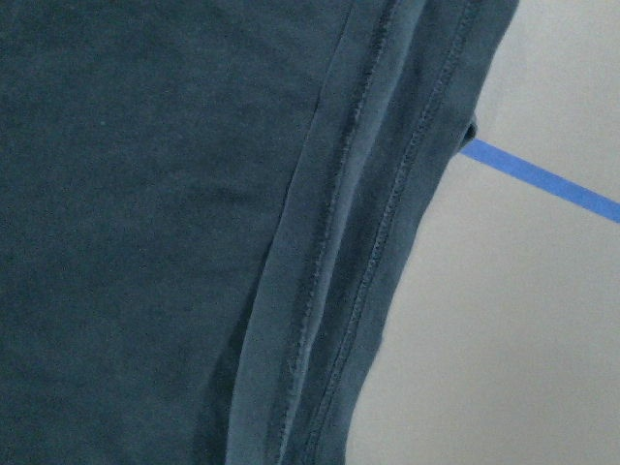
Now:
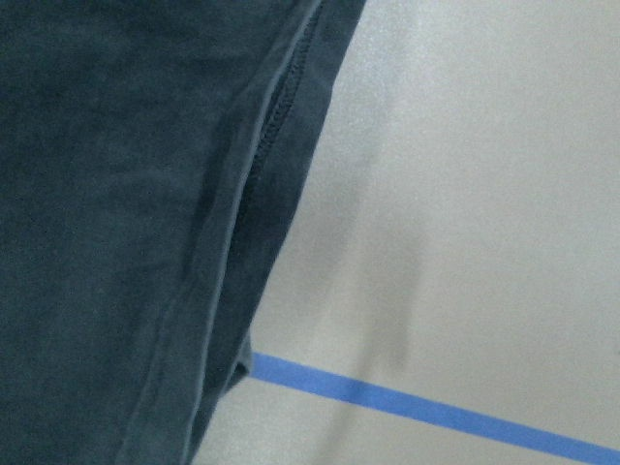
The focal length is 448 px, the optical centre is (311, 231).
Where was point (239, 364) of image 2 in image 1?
[471, 126]
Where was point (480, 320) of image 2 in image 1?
out of view
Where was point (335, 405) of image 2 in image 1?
[526, 183]
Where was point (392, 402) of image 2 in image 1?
[567, 188]
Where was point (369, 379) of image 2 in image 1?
[551, 166]
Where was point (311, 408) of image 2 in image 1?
[509, 182]
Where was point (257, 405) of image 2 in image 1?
[471, 173]
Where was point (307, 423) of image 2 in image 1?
[506, 194]
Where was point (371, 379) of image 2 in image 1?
[552, 166]
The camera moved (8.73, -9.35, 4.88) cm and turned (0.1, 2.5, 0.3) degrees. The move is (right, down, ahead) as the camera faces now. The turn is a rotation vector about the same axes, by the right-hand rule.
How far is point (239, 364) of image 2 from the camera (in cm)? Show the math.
Match in image 1: (471, 126)
Lens distortion: small
Without the rotation = (471, 126) rotated by (-0.1, -2.5, -0.3) degrees = (449, 128)
Shift in y = 128 - 364 = -236 px
Pixels from centre = 128 - 231 = -103 px
Depth = (focal length * move down - pixels from centre * move ahead) / shift = (448 * (-9.35) - (-103) * 4.88) / (-236) = (-4188.8 - (-502.64)) / (-236) = -3686.16 / (-236) = 15.6 cm
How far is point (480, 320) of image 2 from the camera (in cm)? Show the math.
Match in image 1: out of view, so can't triangulate
Depth ≈ 19.9 cm
